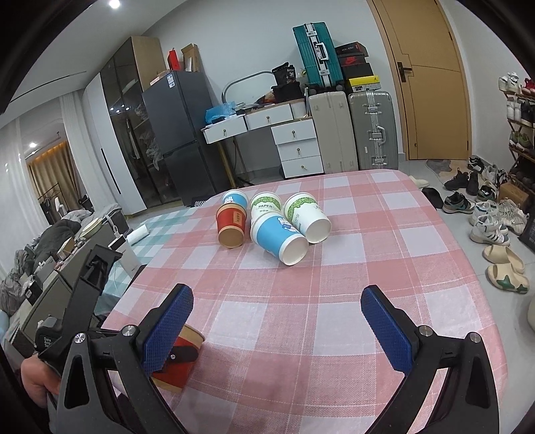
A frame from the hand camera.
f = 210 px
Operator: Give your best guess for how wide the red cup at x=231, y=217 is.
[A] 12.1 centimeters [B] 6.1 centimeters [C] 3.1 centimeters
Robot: [B]
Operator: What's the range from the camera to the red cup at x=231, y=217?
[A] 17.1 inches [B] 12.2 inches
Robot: [A]
